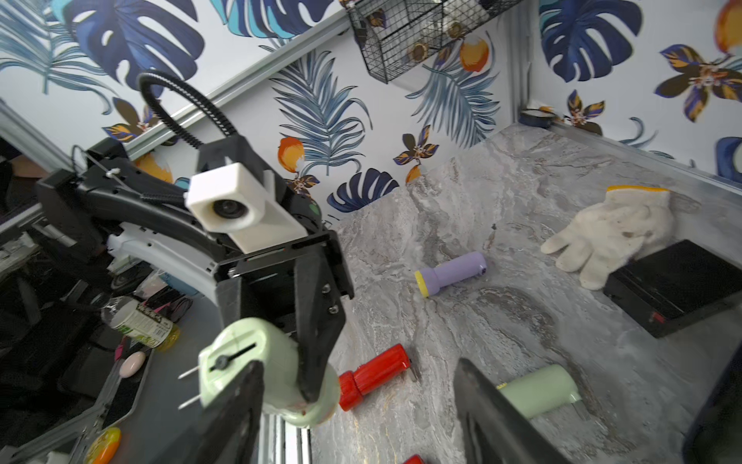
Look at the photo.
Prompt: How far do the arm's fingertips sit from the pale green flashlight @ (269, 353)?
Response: Approximately 5.0 cm

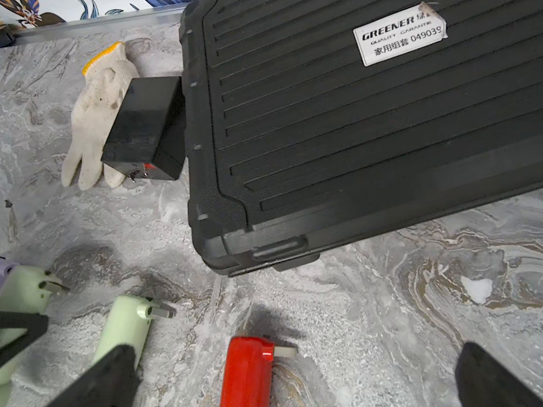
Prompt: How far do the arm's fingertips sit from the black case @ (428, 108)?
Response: Approximately 19.1 cm

